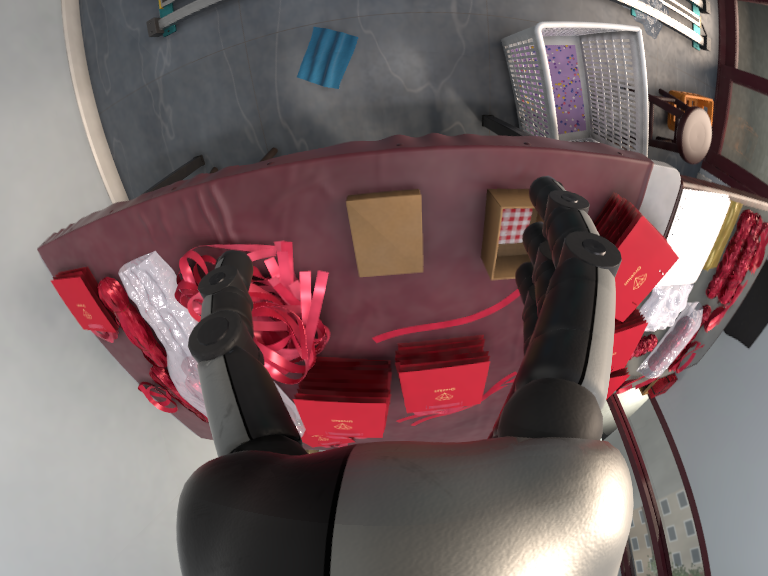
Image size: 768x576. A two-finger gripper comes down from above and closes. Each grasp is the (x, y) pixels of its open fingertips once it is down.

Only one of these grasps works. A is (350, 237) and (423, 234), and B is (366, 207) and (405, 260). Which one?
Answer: A

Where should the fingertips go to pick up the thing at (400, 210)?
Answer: [[350, 238], [423, 230]]

